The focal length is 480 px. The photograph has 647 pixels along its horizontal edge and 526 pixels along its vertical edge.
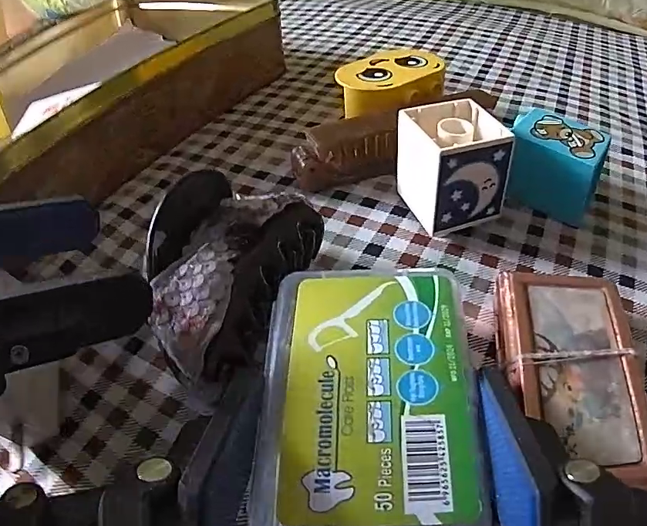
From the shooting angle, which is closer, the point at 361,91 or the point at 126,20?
the point at 361,91

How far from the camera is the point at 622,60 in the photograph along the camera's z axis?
290mm

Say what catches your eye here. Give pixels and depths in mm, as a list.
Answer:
- copper-framed case (580, 381): 108 mm
- green label (373, 410): 100 mm

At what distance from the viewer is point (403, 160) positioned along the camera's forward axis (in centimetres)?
17.3

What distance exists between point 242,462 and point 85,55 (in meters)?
0.388

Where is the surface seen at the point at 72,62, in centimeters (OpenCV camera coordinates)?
(-22.0, -16.8, 34.0)

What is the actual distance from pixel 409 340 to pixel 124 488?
7.3cm

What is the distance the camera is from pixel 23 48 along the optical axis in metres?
0.306

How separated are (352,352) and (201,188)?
0.072 meters

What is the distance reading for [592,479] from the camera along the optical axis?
0.069 metres

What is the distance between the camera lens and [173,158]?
0.756 ft

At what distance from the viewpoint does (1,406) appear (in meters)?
0.111

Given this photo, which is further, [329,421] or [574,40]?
[574,40]

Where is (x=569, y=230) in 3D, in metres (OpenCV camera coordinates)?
(0.098, -0.013, 0.172)

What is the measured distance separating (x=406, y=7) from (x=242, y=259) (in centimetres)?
35.8

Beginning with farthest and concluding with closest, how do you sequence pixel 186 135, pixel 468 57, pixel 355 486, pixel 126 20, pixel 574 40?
1. pixel 126 20
2. pixel 574 40
3. pixel 468 57
4. pixel 186 135
5. pixel 355 486

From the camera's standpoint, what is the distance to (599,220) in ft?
0.570

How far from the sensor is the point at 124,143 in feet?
0.684
